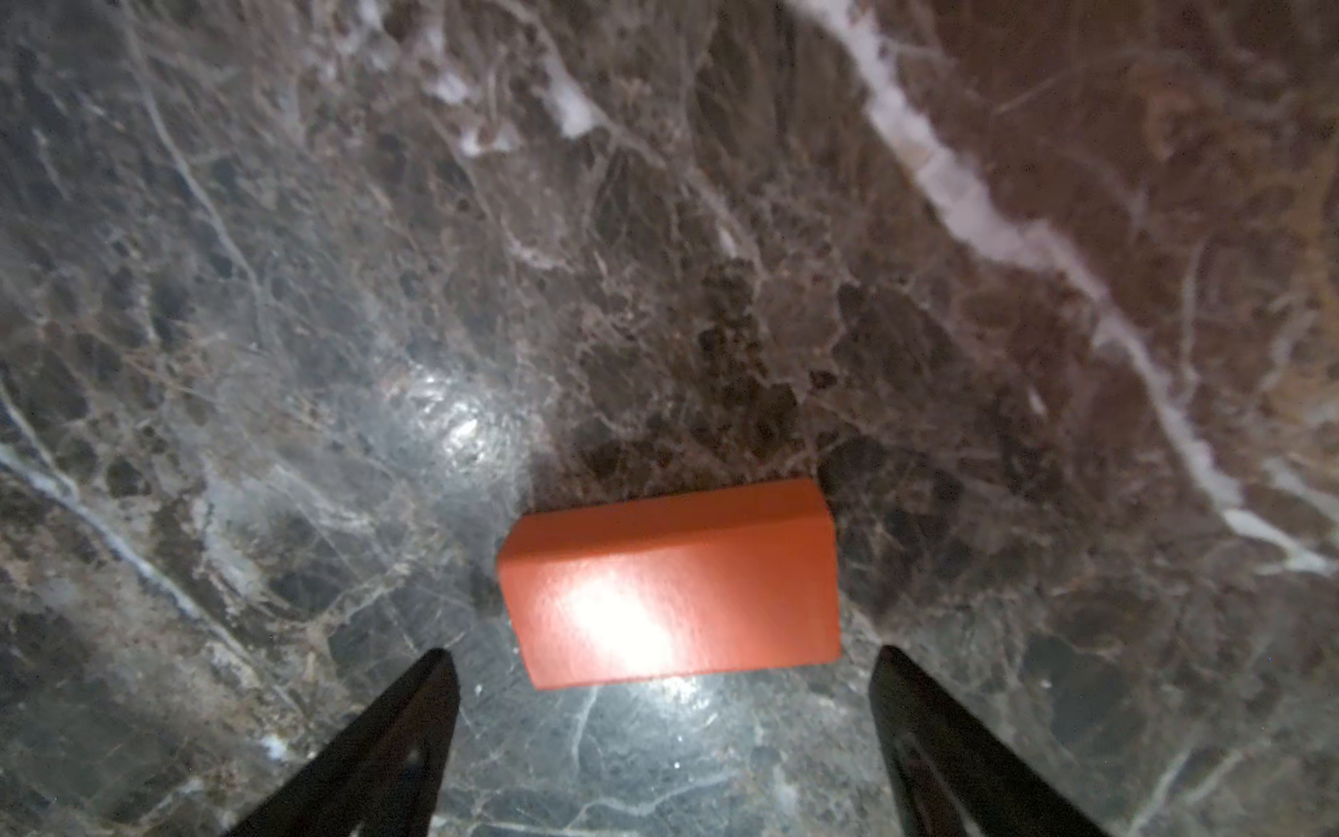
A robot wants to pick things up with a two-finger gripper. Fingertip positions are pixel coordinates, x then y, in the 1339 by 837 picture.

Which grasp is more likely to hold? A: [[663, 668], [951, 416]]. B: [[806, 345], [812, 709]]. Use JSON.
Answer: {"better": "B", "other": "slips"}

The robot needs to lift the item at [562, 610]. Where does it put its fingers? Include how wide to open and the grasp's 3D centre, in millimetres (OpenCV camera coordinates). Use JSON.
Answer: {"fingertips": [[675, 364], [687, 721]], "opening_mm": 79, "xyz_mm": [5, 31, 96]}

